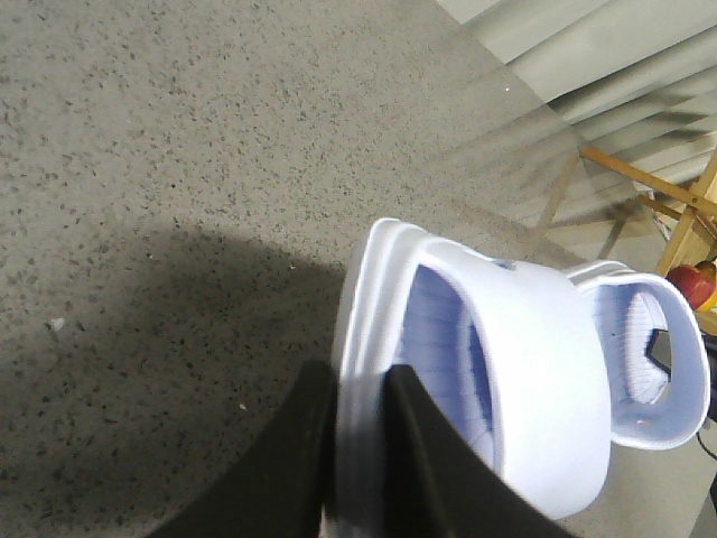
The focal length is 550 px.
distance from camera to the point at x=508, y=360: 5.4 inches.
depth to the point at x=229, y=349: 8.9 inches.
depth reading for the point at x=262, y=42: 12.3 inches.
the point at x=111, y=294 distance from lens: 7.6 inches.
